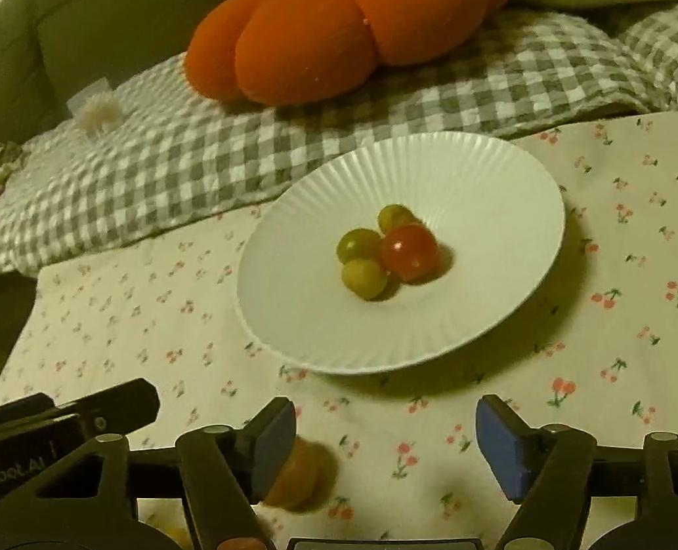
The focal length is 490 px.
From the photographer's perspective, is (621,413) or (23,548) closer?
(23,548)

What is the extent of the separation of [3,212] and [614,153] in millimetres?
826

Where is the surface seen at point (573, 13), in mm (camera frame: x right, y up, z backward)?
(266, 311, -467)

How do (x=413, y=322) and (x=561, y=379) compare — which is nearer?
(x=561, y=379)

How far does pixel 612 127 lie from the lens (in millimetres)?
325

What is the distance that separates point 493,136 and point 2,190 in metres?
0.959

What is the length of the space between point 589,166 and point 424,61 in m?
0.189

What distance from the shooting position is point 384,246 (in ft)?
1.005

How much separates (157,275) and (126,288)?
0.041 meters

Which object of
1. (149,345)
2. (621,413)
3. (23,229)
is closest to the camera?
(621,413)

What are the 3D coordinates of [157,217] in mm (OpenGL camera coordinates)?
(-187, 59, -477)

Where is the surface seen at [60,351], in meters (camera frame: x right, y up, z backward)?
(-0.278, -0.072, -0.427)

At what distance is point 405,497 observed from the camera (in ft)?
0.718

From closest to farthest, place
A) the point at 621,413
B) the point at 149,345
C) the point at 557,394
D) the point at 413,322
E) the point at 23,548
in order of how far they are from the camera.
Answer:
the point at 23,548 < the point at 621,413 < the point at 557,394 < the point at 413,322 < the point at 149,345

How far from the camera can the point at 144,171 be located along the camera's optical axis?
1.610 ft

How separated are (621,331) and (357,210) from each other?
20.6 cm

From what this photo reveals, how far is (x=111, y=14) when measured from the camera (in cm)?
86.8

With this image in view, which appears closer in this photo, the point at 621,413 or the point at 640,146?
the point at 621,413

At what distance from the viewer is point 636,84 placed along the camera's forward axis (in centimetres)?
33.0

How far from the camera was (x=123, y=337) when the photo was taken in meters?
0.398

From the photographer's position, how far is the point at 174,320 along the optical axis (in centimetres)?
38.4

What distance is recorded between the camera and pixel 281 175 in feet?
1.420
